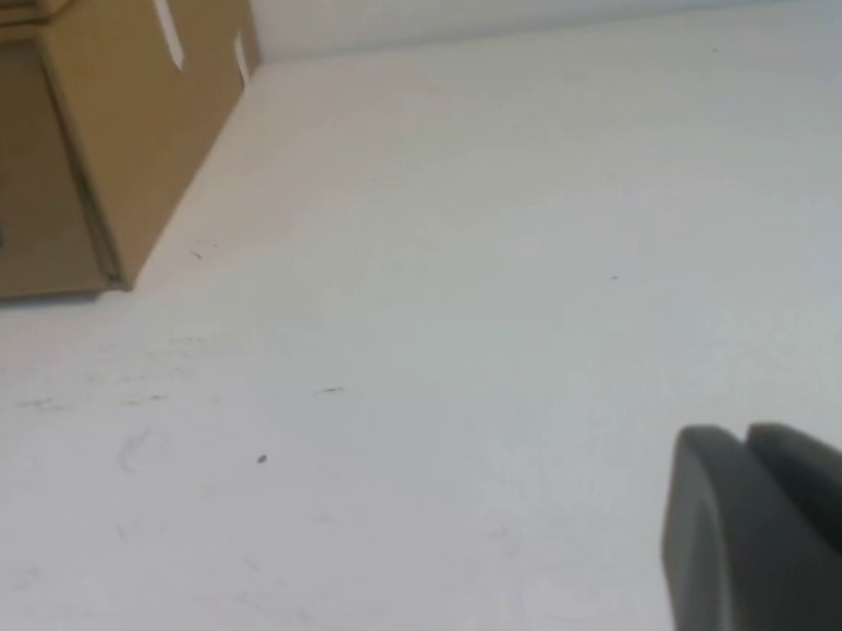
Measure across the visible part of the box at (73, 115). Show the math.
Actual size ≈ 13.7 cm
Edge pixels: (66, 9), (86, 291)
Size in the image = √((86 − 66)² + (291 − 9)²) = 283 px
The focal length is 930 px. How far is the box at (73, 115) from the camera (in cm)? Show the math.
Depth = focal length × actual size ÷ size in the image = 930 × 13.7 ÷ 283 = 45.0 cm
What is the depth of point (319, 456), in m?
0.36
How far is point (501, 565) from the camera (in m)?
0.30
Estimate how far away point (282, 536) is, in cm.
32.4
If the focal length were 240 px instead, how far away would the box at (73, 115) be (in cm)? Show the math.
Depth = focal length × actual size ÷ size in the image = 240 × 13.7 ÷ 283 = 11.6 cm
